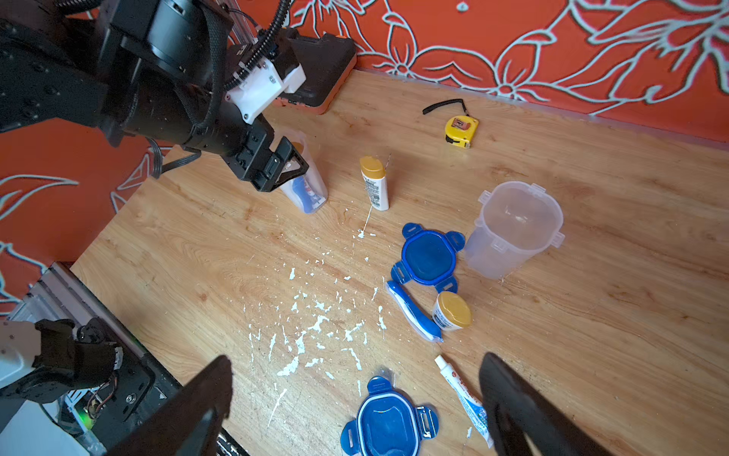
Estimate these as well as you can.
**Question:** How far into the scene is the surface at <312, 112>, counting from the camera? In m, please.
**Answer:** 0.603 metres

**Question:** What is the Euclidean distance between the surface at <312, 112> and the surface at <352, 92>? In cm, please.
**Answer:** 10.6 centimetres

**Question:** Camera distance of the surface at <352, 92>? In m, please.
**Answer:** 0.612 metres

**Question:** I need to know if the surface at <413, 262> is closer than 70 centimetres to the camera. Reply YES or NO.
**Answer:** YES

